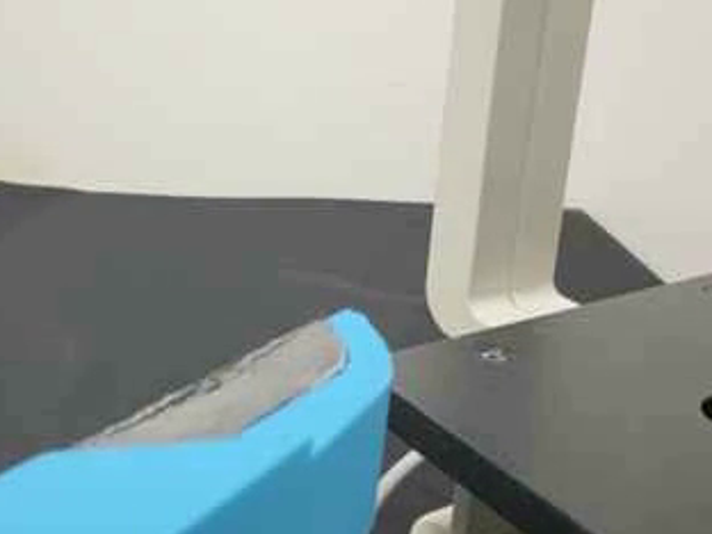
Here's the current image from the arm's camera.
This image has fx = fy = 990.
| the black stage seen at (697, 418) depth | 27.8 centimeters. |
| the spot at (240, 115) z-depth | 107.7 centimeters. |
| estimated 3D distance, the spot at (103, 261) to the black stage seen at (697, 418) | 68.3 centimeters. |
